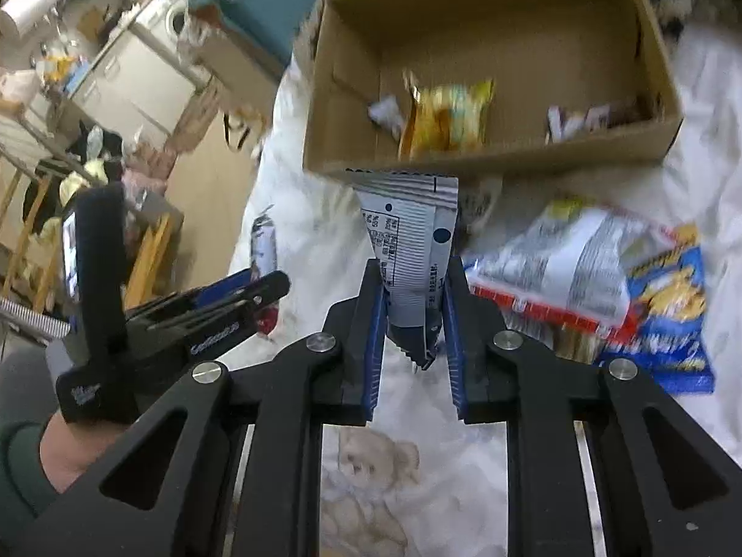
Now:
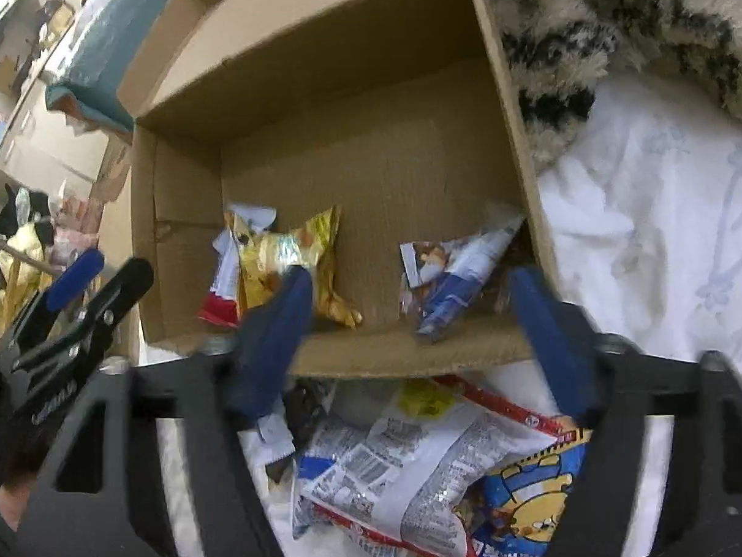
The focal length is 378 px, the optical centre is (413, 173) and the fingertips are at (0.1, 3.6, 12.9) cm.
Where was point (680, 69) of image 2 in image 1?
[739, 18]
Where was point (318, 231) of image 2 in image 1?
[482, 90]
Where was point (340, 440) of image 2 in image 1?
[501, 239]
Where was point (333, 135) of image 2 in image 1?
[485, 40]
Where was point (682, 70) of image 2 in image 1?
[740, 19]
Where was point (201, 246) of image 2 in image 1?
[358, 112]
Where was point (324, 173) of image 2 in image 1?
[477, 65]
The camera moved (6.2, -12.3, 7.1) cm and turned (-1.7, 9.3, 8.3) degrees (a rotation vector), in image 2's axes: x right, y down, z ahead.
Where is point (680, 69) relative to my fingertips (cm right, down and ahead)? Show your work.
Same point in image 1: (739, 18)
Lens distortion: too large to triangulate
Depth ~ 19.8 cm
Right of the camera ~ 17.7 cm
Down from the camera ~ -6.9 cm
From the fingertips = (right, down, depth) - fingertips = (17.7, -6.9, 19.8) - (0.1, 3.6, 12.9) = (17.6, -10.5, 6.9) cm
If I closed now, would that point be between the fingertips? no
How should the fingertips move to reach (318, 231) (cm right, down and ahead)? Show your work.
Same point in image 1: (482, 90)
Lens distortion: small
With the camera's turn undone = (482, 90) rotated by (1.7, -9.3, -8.3) degrees = (407, 75)
Shift in y = 75 - 231 = -156 px
Pixels from centre = 75 - 173 = -98 px
Depth = (focal length * move down - pixels from centre * move ahead) / shift = (378 * (-12.3) - (-98) * 7.1) / (-156) = (-4649.4 - (-695.8)) / (-156) = -3953.6 / (-156) = 25.3 cm
Right of the camera ~ -6.5 cm
Down from the camera ~ 4.0 cm
From the fingertips = (right, down, depth) - fingertips = (-6.5, 4.0, 25.3) - (0.1, 3.6, 12.9) = (-6.6, 0.4, 12.4) cm
If I closed now, would that point be between the fingertips? no
